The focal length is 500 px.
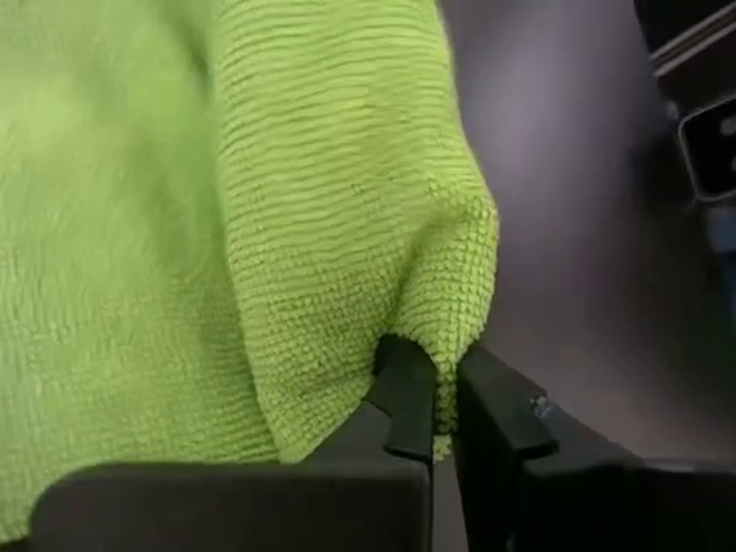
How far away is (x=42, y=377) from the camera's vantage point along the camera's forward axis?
9.6 cm

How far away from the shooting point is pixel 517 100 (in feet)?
0.615

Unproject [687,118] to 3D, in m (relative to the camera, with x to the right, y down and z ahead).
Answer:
(0.153, -0.075, 0.228)

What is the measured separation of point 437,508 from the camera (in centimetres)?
13.1

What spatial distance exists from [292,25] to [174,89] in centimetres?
3.9

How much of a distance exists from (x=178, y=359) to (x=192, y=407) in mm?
11

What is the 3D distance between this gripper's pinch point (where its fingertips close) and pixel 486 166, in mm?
89

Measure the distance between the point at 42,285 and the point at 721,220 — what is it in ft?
0.870

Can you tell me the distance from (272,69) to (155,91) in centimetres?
3.7

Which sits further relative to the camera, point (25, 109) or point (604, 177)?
point (604, 177)

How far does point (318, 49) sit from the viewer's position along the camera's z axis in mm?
97

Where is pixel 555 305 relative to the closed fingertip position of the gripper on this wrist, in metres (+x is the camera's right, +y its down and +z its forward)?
(0.051, -0.009, 0.063)

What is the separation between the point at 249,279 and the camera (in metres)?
0.101

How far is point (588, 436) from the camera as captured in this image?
0.205 ft

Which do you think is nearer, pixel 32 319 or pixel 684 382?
pixel 32 319

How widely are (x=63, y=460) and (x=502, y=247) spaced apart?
0.433 ft

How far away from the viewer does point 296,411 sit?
0.102 meters

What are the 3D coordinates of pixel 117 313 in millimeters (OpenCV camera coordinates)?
(-52, 8, 105)

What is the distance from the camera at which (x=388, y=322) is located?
102mm

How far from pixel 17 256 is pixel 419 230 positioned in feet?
0.254

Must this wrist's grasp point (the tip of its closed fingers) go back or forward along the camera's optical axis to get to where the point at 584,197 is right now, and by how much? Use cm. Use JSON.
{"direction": "forward", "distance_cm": 8.4}

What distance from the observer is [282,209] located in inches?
3.87

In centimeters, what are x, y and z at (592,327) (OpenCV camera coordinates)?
(8.2, 1.9, 17.7)

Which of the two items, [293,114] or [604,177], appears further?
[604,177]

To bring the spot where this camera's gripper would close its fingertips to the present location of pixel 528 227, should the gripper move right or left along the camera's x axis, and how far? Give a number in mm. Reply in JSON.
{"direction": "right", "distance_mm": 42}
